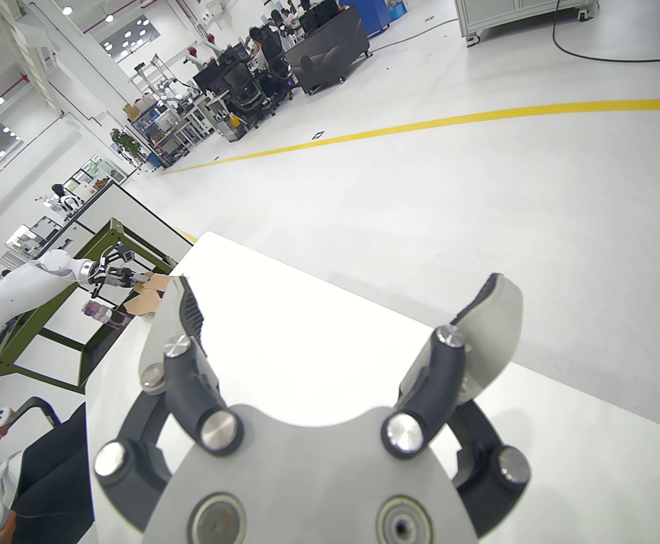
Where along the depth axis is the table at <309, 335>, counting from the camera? I'd estimate 0.375 meters.
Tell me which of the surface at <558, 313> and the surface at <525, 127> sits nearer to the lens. The surface at <558, 313> is nearer the lens.
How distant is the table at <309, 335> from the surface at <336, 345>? Roughly 0.053 meters.
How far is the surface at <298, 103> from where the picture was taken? Maybe 3.459 meters.
